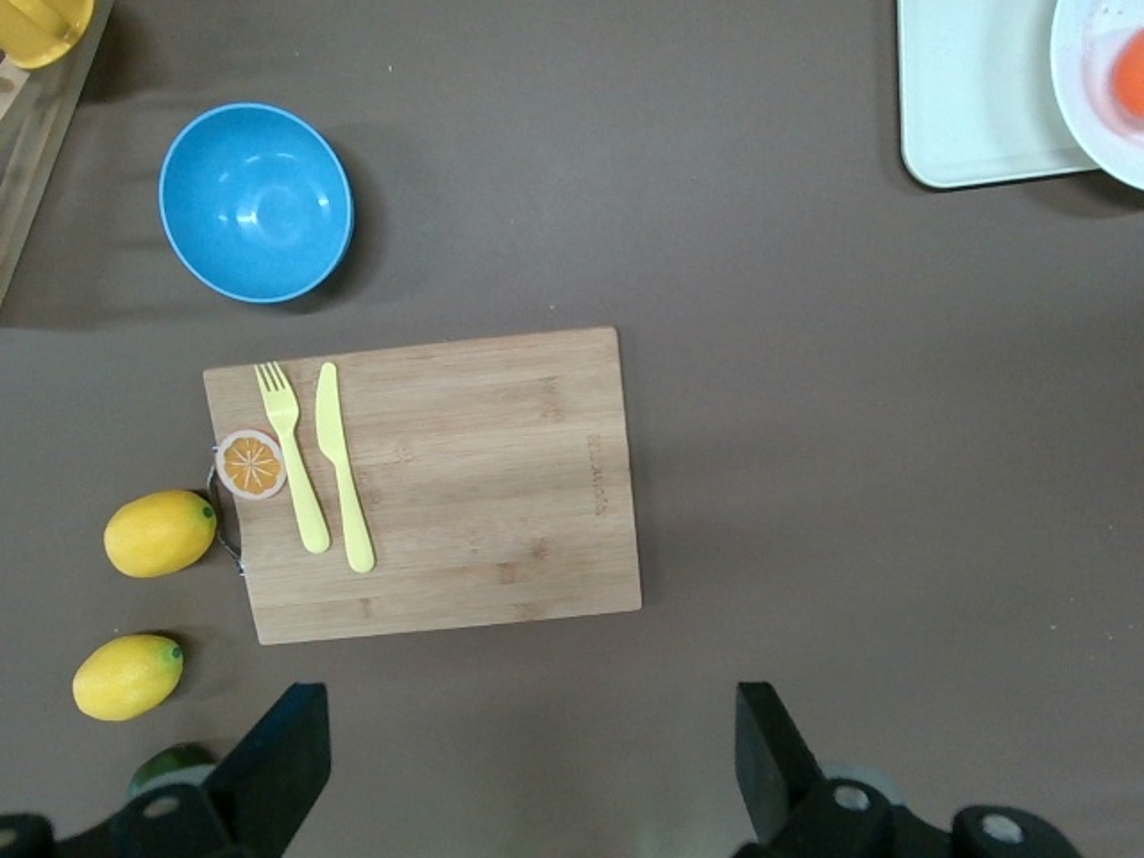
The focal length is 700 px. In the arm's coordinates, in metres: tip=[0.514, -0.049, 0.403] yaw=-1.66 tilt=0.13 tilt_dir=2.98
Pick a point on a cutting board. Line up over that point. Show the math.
Cutting board: at (490, 442)
Spot straight below the gripper: (568, 405)
Error right in the image ≈ -0.063 m
Error up in the image ≈ -0.029 m
Image right, in the arm's axes = (cos(yaw), sin(yaw)) = (cos(-1.66), sin(-1.66)) = (-0.089, -0.996)
Image up, in the arm's axes = (-sin(yaw), cos(yaw)) = (0.996, -0.089)
Move = error right × image right + error up × image up = -0.063 × (-0.089, -0.996) + (-0.029) × (0.996, -0.089) = (-0.023, 0.065) m
New position = tip + move = (0.514, -0.049) + (-0.023, 0.065) = (0.491, 0.016) m
Distance to move = √((-0.023)² + 0.065²) = 0.069 m
Lined up before moving (within 0.02 m)? 0.069 ≥ 0.02, so no
